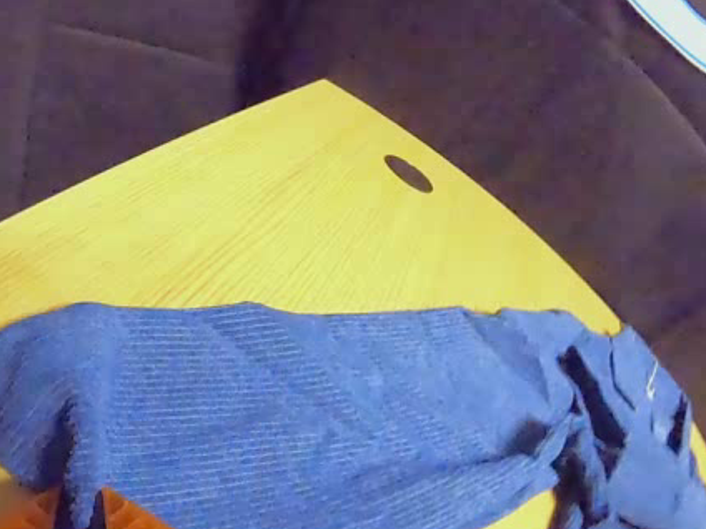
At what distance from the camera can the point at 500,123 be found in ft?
1.976

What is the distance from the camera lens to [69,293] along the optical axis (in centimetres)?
19.0

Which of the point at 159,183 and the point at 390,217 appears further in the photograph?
the point at 390,217

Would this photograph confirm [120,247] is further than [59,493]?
Yes

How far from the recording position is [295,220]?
13.16 inches

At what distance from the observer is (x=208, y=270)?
252 millimetres

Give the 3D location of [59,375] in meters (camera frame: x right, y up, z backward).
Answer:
(-0.094, -0.042, -0.150)

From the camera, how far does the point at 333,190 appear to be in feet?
1.310

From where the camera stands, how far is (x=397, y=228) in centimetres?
41.4

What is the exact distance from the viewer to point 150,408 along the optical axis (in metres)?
0.170

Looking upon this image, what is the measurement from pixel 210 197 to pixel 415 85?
0.402 metres

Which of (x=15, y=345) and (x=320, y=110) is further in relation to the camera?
(x=320, y=110)

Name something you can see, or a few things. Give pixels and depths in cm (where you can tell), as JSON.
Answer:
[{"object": "jacket", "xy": [625, 501]}, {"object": "sleeve", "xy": [175, 401], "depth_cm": 17.9}]

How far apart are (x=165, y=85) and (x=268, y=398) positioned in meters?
0.579

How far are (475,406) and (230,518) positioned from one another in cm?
17.4

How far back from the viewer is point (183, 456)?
165mm

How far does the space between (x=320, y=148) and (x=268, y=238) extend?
0.580ft

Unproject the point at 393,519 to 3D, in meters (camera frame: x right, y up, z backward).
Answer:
(0.027, -0.110, -0.195)
